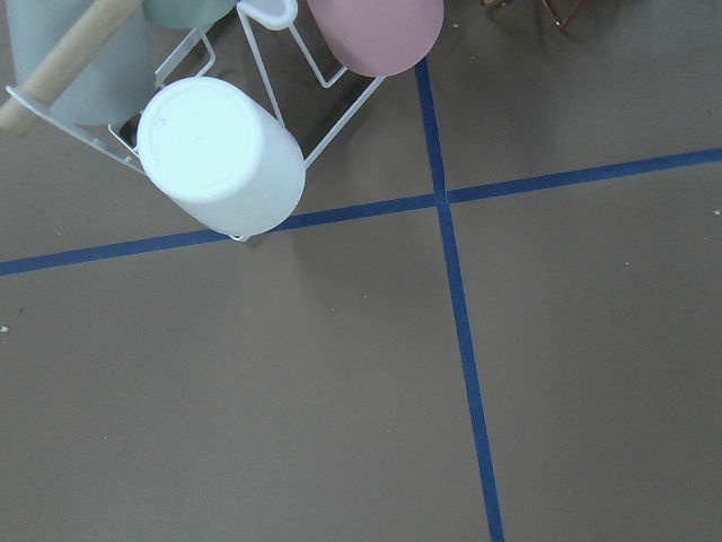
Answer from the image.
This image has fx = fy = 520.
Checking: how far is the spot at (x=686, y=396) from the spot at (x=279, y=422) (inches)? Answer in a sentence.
They're about 11.7 in apart.
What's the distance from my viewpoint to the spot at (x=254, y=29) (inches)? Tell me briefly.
Somewhere near 15.7 in.
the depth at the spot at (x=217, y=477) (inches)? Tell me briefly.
Maybe 15.3 in.
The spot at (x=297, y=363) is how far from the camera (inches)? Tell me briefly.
Around 15.3 in.
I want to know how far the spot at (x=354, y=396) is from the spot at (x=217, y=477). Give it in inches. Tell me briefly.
Roughly 4.6 in.
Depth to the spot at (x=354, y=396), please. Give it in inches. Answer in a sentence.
I'd say 15.2 in.
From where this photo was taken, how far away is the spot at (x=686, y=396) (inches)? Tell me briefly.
Roughly 14.9 in.
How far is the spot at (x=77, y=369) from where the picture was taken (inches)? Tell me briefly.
About 15.5 in.
